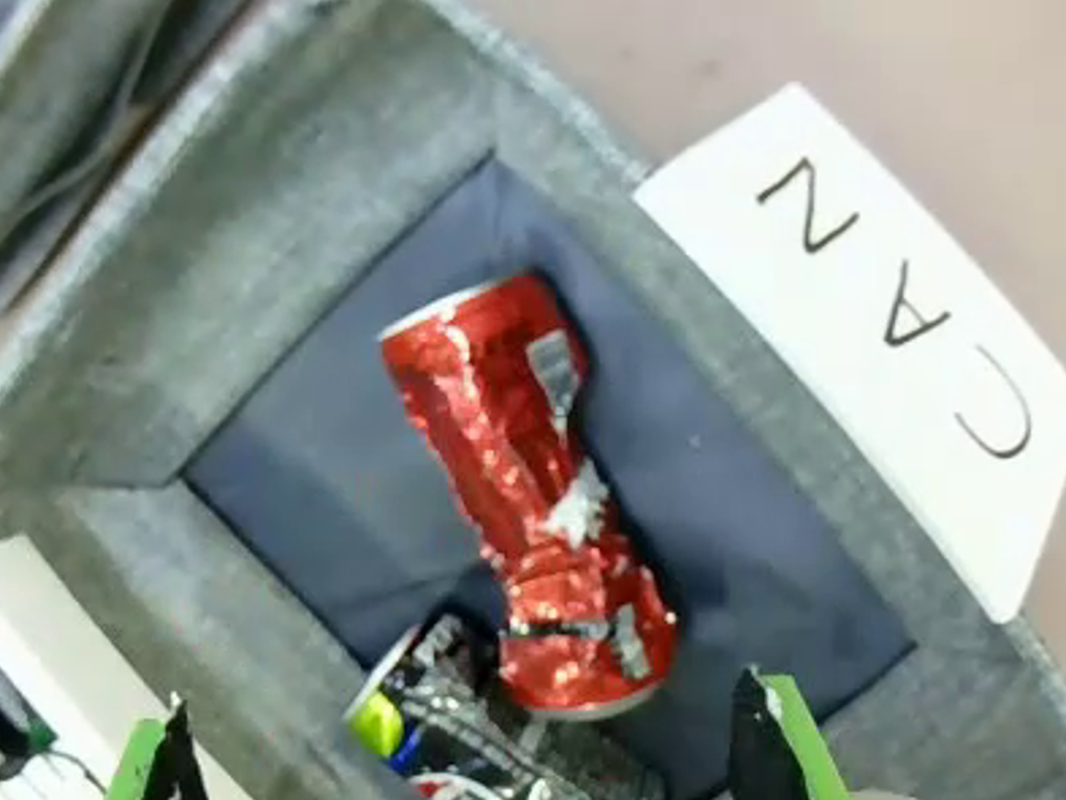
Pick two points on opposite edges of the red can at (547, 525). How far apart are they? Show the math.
True size ≈ 12.6 cm
Edge pixels: (462, 294), (617, 711)
Size in the image = √((617 - 462)² + (711 - 294)²) = 445 px
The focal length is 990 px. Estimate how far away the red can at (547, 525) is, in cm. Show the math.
Depth = focal length · true size / size in the image = 990 · 12.6 / 445 = 28.0 cm
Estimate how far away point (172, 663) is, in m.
0.327
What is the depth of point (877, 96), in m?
0.260
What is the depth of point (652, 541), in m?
0.312
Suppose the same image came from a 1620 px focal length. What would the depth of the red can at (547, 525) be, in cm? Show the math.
Depth = focal length · true size / size in the image = 1620 · 12.6 / 445 = 45.9 cm
